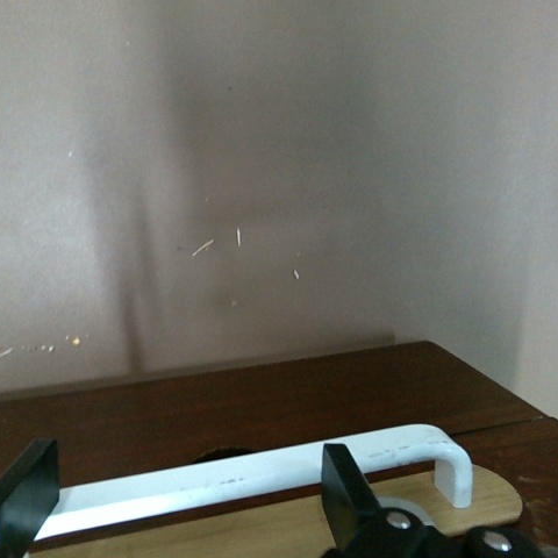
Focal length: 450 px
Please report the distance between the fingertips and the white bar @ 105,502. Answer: 3.3 cm
